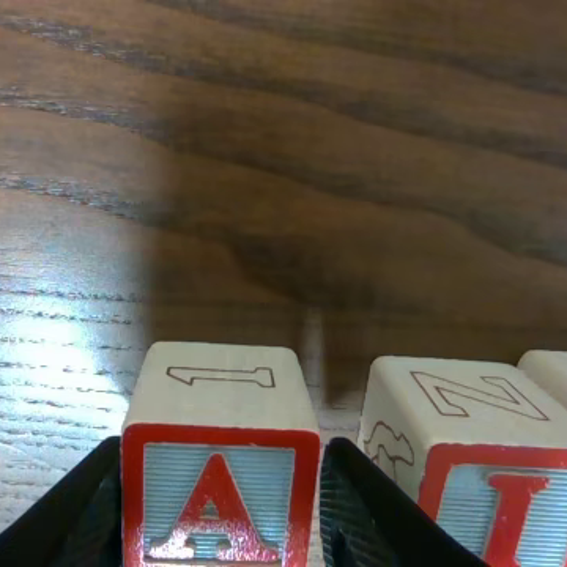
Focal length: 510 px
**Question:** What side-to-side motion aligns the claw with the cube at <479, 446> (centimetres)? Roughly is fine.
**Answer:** Right by 4 centimetres

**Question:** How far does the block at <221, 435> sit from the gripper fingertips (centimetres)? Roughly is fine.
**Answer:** 3 centimetres

